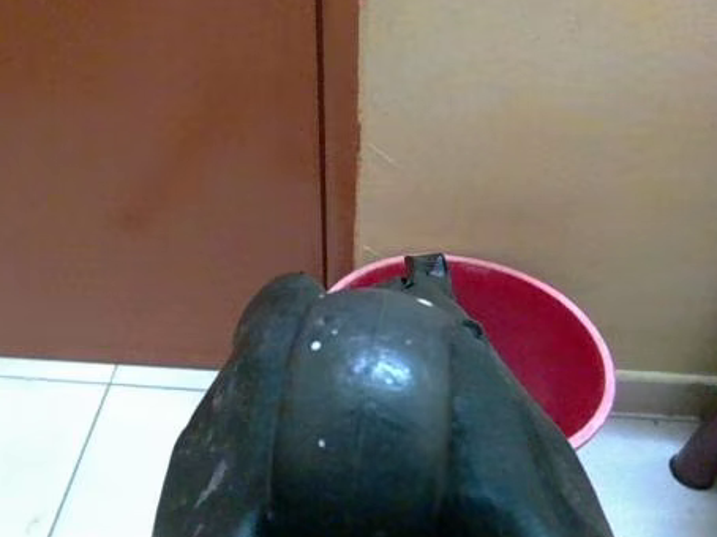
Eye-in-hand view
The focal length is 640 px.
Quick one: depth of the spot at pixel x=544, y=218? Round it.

72 cm.

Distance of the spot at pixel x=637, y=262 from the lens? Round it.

75 cm.

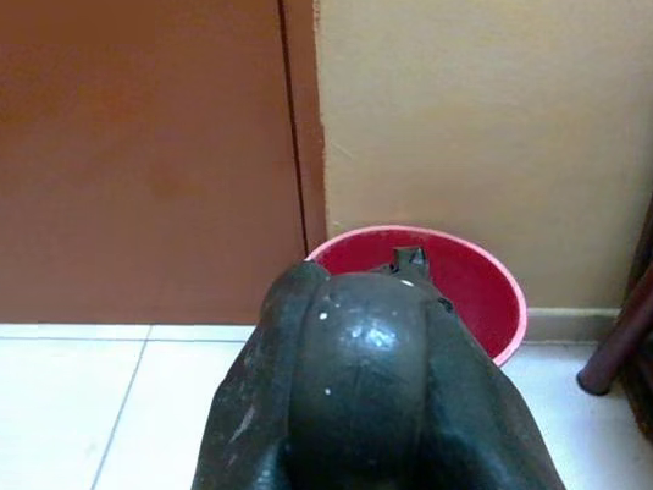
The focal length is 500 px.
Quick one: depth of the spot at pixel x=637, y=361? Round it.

78 cm.

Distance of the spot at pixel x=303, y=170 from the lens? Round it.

69 cm.

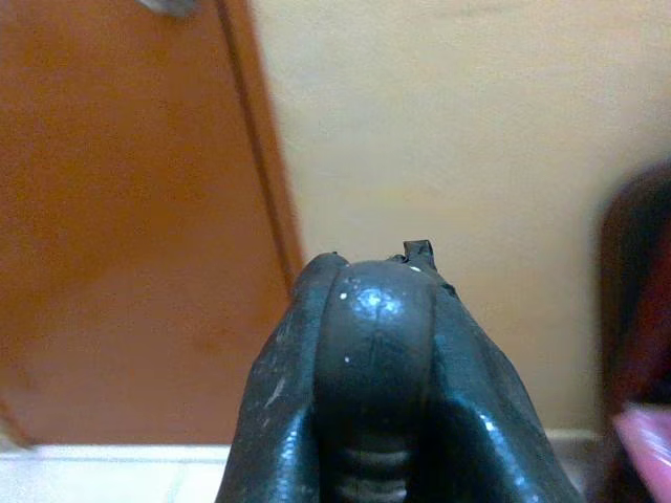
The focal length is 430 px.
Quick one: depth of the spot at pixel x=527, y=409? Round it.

6 cm.

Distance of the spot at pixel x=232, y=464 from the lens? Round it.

6 cm.

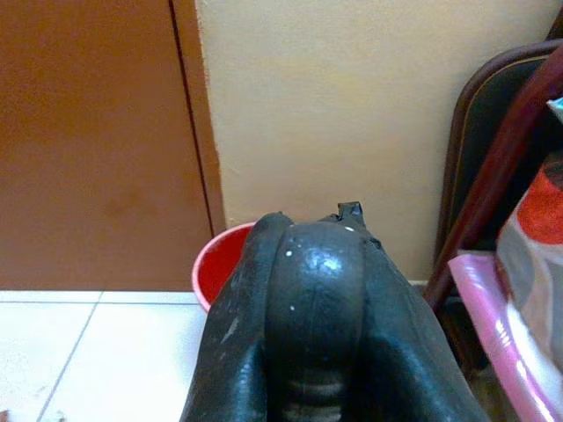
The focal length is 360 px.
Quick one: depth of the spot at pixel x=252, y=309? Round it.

6 cm.

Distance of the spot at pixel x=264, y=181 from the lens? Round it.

72 cm.

